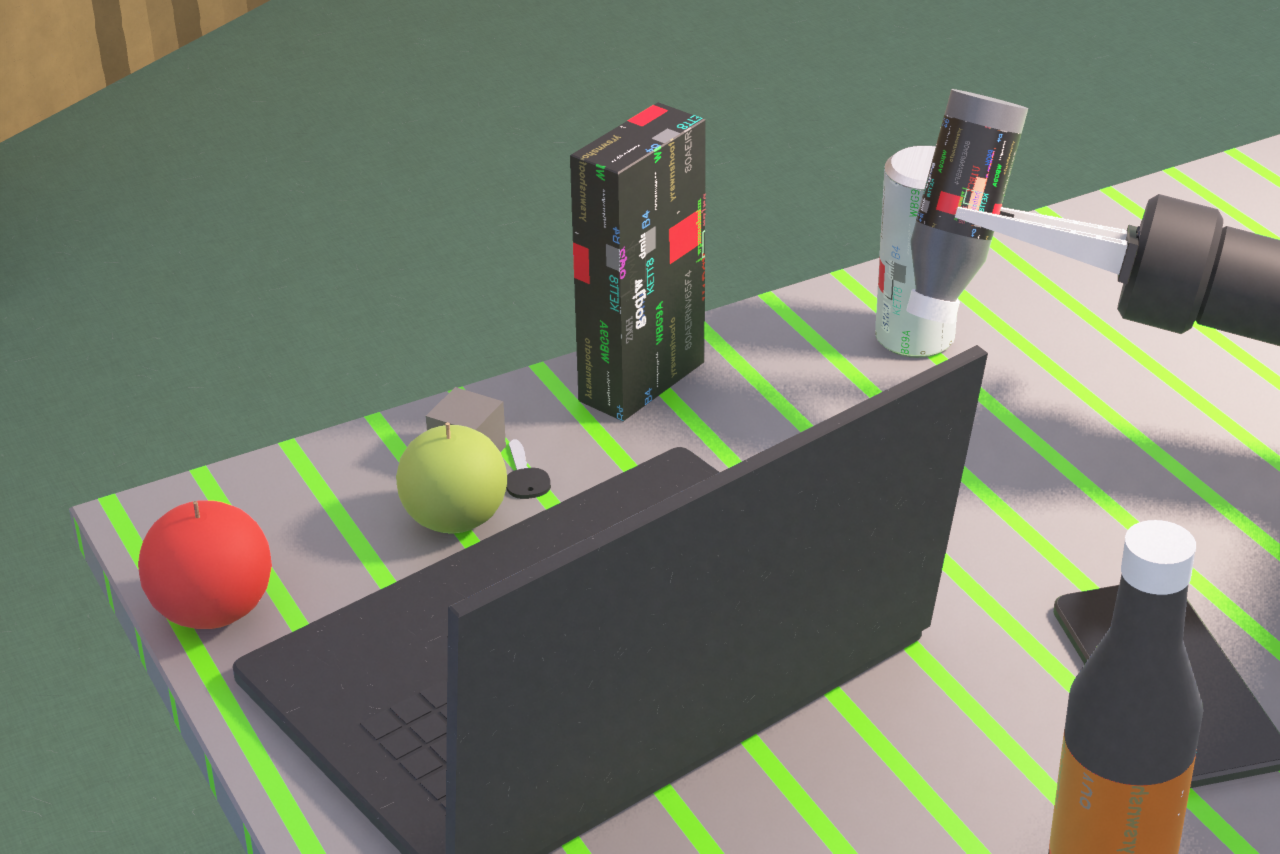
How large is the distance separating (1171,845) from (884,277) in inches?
20.64

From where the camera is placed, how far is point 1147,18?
13.339 feet

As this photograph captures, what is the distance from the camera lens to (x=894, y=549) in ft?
3.946

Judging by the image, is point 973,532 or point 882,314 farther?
point 882,314

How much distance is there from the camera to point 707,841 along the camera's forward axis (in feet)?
3.807

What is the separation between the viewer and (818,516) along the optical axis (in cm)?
113.4

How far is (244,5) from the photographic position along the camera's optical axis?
13.516 feet

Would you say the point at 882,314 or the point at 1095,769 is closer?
the point at 1095,769

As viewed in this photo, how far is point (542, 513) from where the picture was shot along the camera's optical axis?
136.2 cm

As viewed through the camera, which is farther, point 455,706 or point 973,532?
point 973,532

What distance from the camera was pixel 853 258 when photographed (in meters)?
3.420

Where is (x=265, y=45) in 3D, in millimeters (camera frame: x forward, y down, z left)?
(4023, -671, 658)

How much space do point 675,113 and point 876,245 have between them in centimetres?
206.8

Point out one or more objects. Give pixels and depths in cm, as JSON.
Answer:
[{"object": "key", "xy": [525, 476], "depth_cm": 140.7}, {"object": "laptop", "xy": [628, 628], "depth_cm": 108.1}]

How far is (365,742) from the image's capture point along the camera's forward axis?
1205 millimetres

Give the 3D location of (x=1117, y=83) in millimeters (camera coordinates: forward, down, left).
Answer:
(3866, -580, -807)

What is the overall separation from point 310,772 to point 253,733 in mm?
46

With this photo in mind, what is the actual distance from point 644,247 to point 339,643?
1.034 feet
